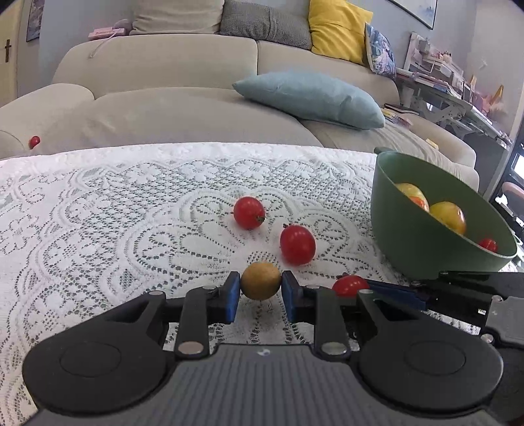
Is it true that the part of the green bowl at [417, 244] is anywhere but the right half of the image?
no
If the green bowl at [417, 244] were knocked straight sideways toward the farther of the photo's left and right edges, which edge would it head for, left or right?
left
